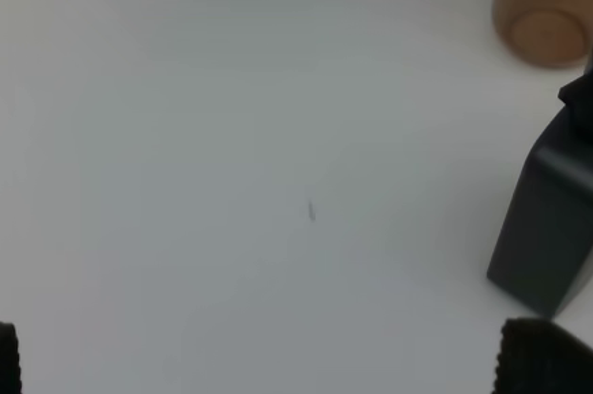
How far left or right should I steer the arm to line up with the dark green pump bottle at (582, 208) (centimetres)?
=> right 11.5
Please estimate how far the dark green pump bottle at (582, 208) lies ahead of the gripper tips along its pointing axis. [centimetres]
=> 14.9
